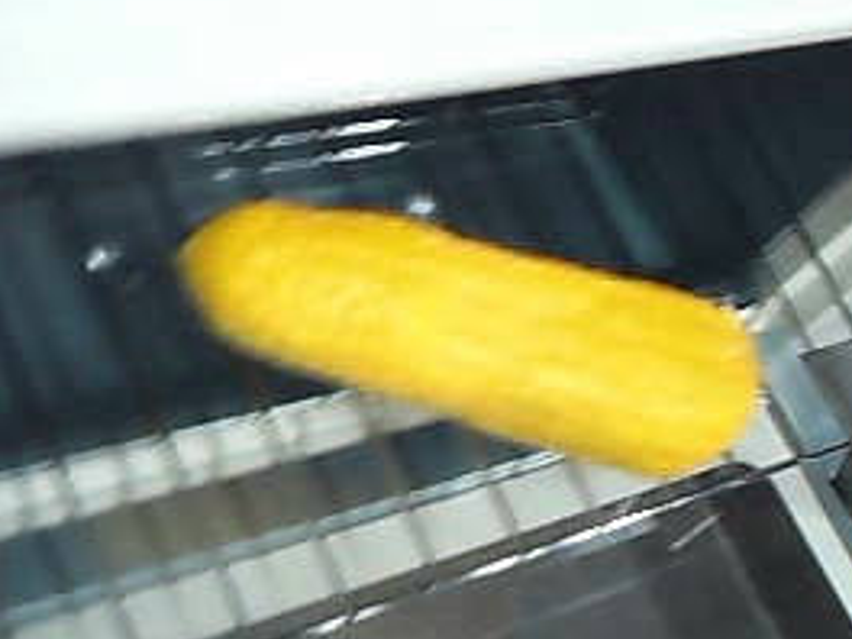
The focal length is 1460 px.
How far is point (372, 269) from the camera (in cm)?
27.6
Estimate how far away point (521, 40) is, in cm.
21.5
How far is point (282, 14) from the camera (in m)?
0.197
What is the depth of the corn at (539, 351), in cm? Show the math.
Real size ~ 12.7 cm
Edges: (177, 255), (758, 409)
Size in pixels = sqrt((758 - 177)**2 + (409 - 255)**2) = 601 px
Distance = focal length * real size / size in pixels = 1460 * 12.7 / 601 = 30.9 cm
